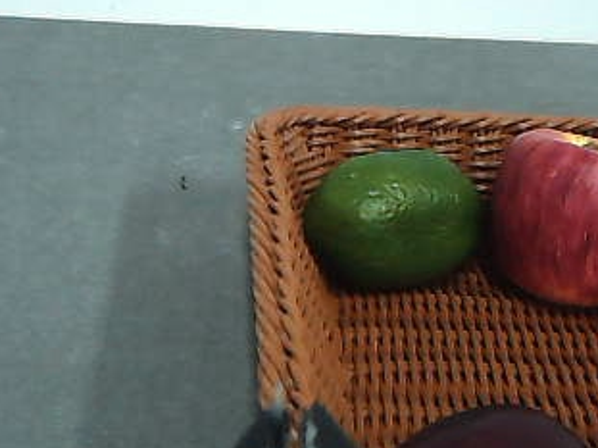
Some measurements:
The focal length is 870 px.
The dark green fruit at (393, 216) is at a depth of 0.345 m.
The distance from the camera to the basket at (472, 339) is 0.351 m.
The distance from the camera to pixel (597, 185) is 0.336 m.
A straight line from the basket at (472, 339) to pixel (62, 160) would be 0.258 m long.
